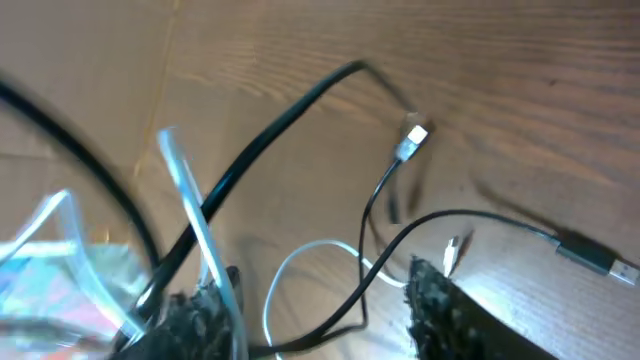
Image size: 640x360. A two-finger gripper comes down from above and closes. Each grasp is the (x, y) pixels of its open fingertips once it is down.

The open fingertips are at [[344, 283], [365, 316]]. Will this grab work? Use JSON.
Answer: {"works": true}

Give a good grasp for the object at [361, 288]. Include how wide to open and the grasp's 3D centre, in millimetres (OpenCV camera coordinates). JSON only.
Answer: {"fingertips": [[358, 271], [378, 294]], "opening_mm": 30, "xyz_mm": [51, 103, 320]}

